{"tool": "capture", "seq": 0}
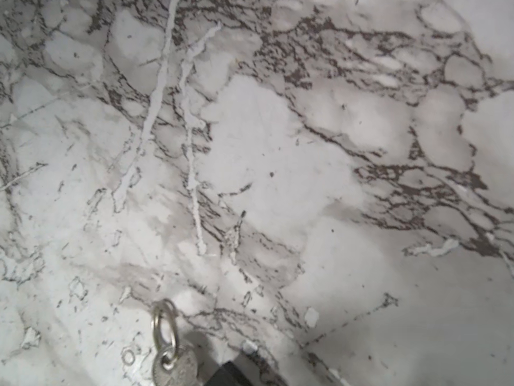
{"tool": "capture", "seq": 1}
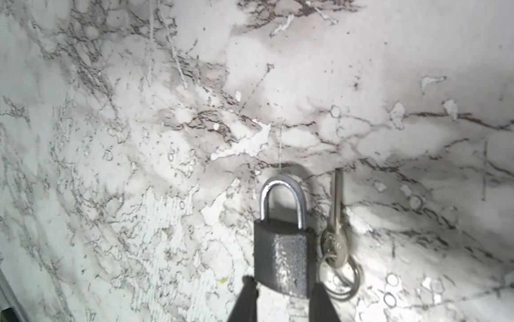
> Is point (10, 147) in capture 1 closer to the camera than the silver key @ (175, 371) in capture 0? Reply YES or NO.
NO
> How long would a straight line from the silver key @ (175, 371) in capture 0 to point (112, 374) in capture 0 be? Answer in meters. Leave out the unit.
0.028
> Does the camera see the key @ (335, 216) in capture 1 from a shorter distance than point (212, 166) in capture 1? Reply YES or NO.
YES
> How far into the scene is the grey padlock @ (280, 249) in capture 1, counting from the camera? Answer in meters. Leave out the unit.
0.143
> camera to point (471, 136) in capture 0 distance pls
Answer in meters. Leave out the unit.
0.101
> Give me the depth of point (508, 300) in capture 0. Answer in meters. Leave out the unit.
0.090
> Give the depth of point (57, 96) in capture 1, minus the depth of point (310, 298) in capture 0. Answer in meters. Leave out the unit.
0.205
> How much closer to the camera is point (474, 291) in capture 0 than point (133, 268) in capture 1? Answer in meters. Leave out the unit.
0.157
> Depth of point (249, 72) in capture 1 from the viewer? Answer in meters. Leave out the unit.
0.159
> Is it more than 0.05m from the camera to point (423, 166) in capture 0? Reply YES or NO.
YES
